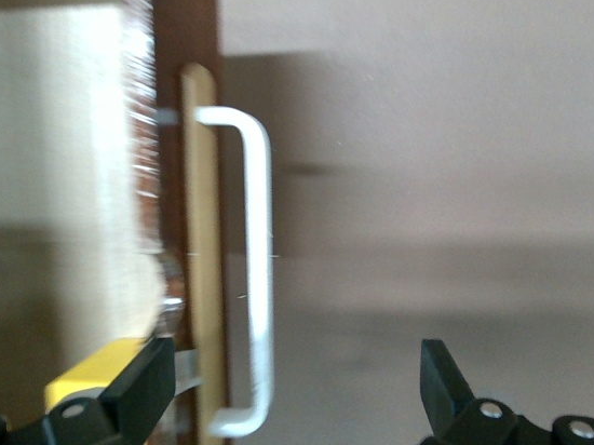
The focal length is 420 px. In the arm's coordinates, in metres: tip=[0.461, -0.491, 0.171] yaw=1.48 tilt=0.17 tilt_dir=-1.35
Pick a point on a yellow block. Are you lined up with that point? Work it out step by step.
Yellow block: pixel (99, 368)
Going straight down, the gripper lands at: (349, 235)
Offset right in the picture ~ -0.083 m
Offset up in the picture ~ -0.011 m
Picture right, in the arm's axes = (cos(yaw), sin(yaw)) = (cos(1.48), sin(1.48)) = (0.091, 0.996)
Picture up, in the arm's axes = (-sin(yaw), cos(yaw)) = (-0.996, 0.091)
Move = offset right * picture right + offset up * picture up = -0.083 * (0.091, 0.996) + (-0.011) * (-0.996, 0.091) = (0.003, -0.084) m
Target = tip + move = (0.461, -0.491) + (0.003, -0.084) = (0.464, -0.575) m
Length of the move = sqrt(0.003**2 + (-0.084)**2) = 0.084 m
Lined up (within 0.02 m)? 0.084 >= 0.02, so no
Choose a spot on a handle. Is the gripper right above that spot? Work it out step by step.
Handle: pixel (231, 422)
Going straight down, the gripper lands at: (349, 235)
Offset right in the picture ~ -0.041 m
Offset up in the picture ~ -0.056 m
Picture right, in the arm's axes = (cos(yaw), sin(yaw)) = (cos(1.48), sin(1.48)) = (0.091, 0.996)
Picture up, in the arm's axes = (-sin(yaw), cos(yaw)) = (-0.996, 0.091)
Move = offset right * picture right + offset up * picture up = -0.041 * (0.091, 0.996) + (-0.056) * (-0.996, 0.091) = (0.052, -0.046) m
Target = tip + move = (0.461, -0.491) + (0.052, -0.046) = (0.513, -0.537) m
Length of the move = sqrt(0.052**2 + (-0.046)**2) = 0.069 m
Lined up (within 0.02 m)? 0.069 >= 0.02, so no
